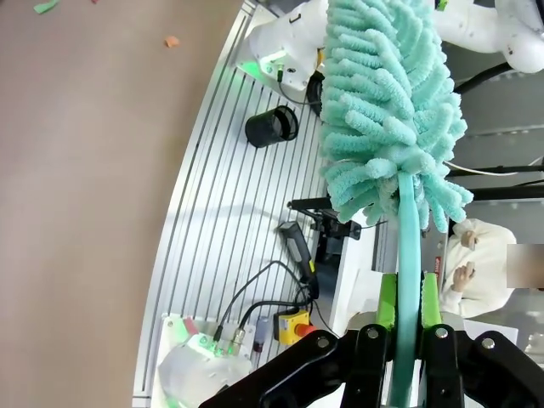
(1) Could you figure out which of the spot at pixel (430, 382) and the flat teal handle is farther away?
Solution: The flat teal handle.
